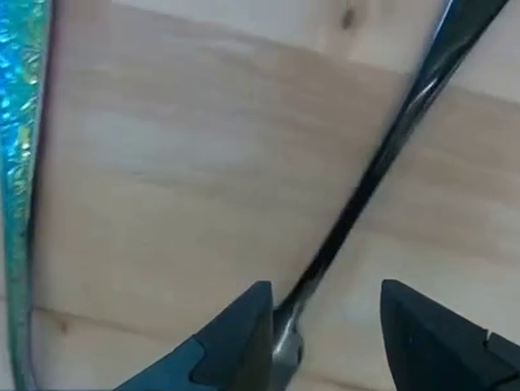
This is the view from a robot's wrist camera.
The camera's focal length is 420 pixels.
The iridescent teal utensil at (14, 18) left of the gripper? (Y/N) Y
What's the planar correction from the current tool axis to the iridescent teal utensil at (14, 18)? 7.9 centimetres to the left, 6.8 centimetres up
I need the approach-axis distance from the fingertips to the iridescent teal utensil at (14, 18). 1.6 centimetres
